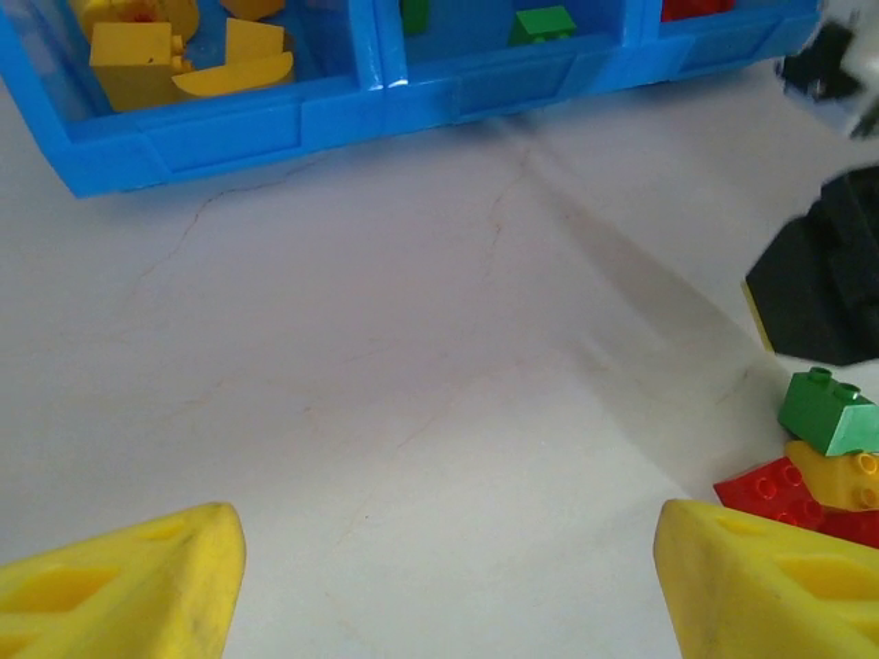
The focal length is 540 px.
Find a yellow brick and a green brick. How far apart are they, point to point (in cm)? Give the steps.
Yellow brick: pixel (843, 481), depth ~ 24.8 cm
Green brick: pixel (826, 411), depth ~ 25.3 cm
Difference across the image ~ 3.2 cm
Depth difference = 25.3 - 24.8 = 0.5 cm
Distance = sqrt(difference across the image**2 + depth difference**2) = sqrt(3.2**2 + 0.5**2) = 3.2 cm
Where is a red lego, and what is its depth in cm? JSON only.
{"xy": [771, 490], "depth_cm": 23.6}
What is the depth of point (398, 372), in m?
0.26
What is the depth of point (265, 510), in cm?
22.6
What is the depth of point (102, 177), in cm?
24.2
